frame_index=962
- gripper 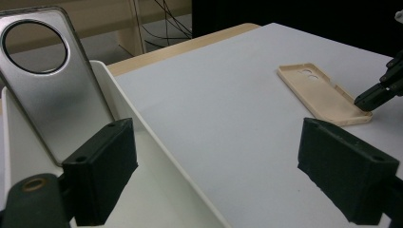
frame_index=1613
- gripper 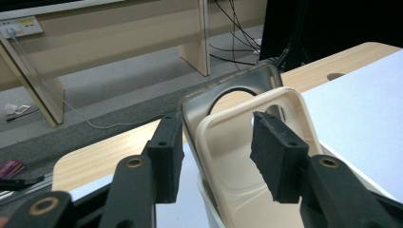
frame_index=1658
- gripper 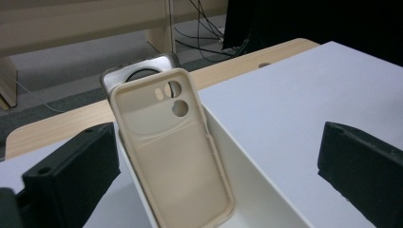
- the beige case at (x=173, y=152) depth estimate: 20.9 centimetres
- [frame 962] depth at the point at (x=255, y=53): 47.9 centimetres
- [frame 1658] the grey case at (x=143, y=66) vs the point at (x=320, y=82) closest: the grey case at (x=143, y=66)
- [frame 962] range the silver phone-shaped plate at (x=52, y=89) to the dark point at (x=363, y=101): 40.9 centimetres
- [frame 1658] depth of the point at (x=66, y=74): 169.5 centimetres
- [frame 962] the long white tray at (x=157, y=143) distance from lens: 15.1 centimetres
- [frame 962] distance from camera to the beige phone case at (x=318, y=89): 36.9 centimetres
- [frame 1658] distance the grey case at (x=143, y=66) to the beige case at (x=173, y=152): 8.9 centimetres
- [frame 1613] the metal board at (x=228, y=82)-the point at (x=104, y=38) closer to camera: the metal board at (x=228, y=82)
